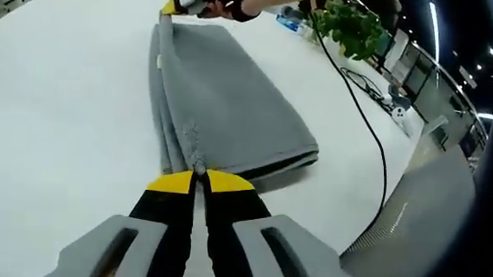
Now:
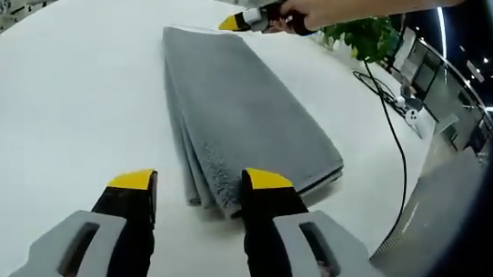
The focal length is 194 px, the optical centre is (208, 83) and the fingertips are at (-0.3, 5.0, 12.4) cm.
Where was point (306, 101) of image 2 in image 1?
[286, 91]
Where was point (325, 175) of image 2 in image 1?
[297, 155]
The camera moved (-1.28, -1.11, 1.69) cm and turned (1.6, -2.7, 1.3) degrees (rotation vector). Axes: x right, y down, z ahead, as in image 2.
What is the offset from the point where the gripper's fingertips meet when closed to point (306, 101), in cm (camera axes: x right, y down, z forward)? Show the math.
Same point in image 1: (286, 91)
Lens distortion: small
Without the rotation = (286, 91) rotated by (-1.6, 2.7, -1.3) degrees = (297, 95)
Shift in x = 297 - 306 = -9 px, too small to triangulate
Depth by eye: about 31.4 cm
Right of the camera: about 17.6 cm
Down from the camera: about 3.2 cm
Offset = (right, down, depth) - fingertips = (17.6, 3.2, 31.4) - (-0.3, 5.0, 12.4) = (17.9, -1.8, 19.0) cm
Would the fingertips close on that exact spot? no
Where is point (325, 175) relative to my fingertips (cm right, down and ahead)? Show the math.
Same point in image 1: (297, 155)
Lens distortion: too large to triangulate
Depth by eye: about 14.1 cm
Right of the camera: about 11.0 cm
Down from the camera: about 8.6 cm
Offset = (right, down, depth) - fingertips = (11.0, 8.6, 14.1) - (-0.3, 5.0, 12.4) = (11.3, 3.6, 1.7) cm
Would the fingertips close on that exact spot? no
